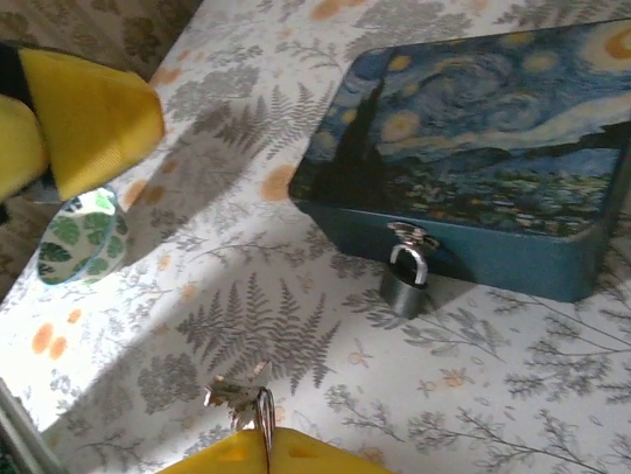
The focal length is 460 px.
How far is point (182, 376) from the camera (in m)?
0.383
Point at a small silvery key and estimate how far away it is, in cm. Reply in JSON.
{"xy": [406, 269], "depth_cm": 28.3}
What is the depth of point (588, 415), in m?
0.224
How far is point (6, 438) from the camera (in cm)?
47.9
